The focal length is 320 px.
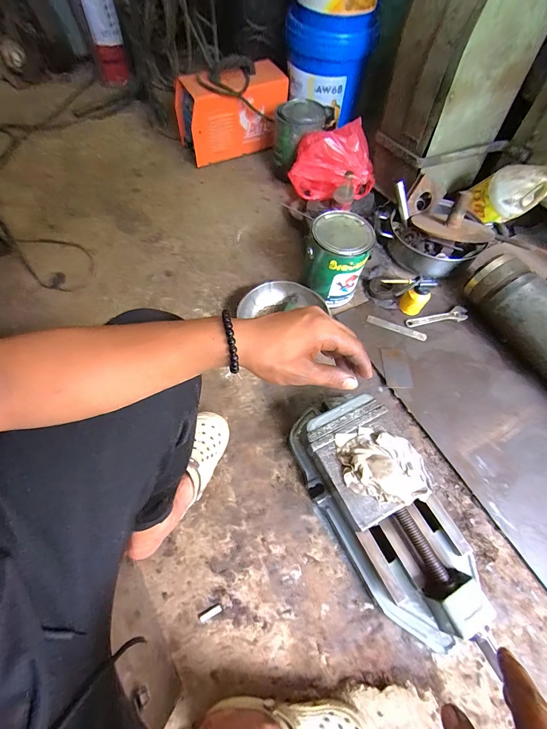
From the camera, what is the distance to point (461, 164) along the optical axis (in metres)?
1.063

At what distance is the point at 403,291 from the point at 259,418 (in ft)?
1.794

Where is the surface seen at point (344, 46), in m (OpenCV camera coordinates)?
(0.238, -1.073, 1.069)

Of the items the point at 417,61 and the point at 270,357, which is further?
the point at 417,61

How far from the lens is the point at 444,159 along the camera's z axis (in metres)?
1.005

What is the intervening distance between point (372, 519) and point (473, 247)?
86.5 cm

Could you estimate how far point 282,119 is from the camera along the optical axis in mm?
1187

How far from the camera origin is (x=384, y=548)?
607mm

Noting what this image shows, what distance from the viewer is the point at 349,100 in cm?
119.5

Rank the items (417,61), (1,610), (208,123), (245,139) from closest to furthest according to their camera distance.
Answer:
(1,610) < (417,61) < (208,123) < (245,139)

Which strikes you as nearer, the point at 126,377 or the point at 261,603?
the point at 126,377

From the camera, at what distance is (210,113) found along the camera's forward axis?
1142 mm

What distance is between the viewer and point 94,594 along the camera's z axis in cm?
29.4

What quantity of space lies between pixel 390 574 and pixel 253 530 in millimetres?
270

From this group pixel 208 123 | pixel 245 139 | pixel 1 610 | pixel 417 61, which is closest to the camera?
pixel 1 610

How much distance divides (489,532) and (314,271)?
0.730 m

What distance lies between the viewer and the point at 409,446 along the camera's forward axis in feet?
2.069

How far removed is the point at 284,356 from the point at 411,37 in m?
1.127

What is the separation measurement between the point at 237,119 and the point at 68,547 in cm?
142.8

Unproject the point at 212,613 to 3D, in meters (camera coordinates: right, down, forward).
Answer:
(-0.113, 0.463, 0.591)

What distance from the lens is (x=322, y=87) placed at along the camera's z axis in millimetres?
1124

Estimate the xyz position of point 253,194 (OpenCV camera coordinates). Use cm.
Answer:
(-7.9, -67.8, 126.8)
